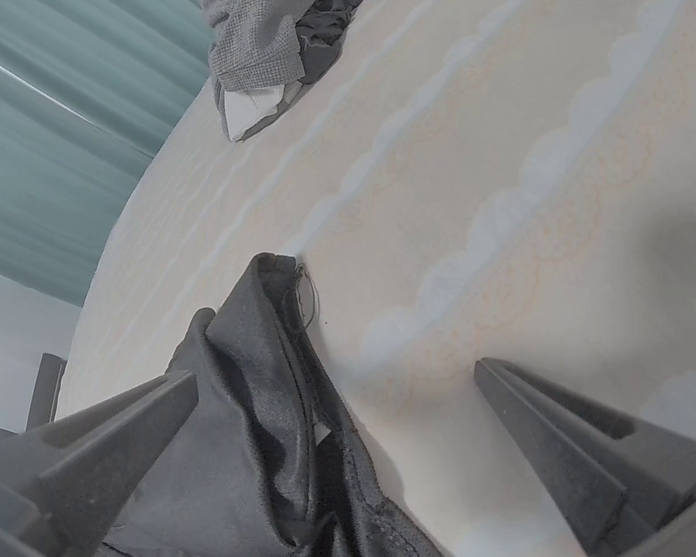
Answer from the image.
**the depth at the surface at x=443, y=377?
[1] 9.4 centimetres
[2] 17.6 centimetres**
[1]

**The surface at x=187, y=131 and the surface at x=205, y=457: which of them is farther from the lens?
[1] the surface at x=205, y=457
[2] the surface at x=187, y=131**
[2]

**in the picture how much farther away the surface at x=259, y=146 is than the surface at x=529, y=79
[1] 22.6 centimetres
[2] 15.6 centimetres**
[2]

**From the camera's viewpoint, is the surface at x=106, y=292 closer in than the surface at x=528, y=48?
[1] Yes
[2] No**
[2]

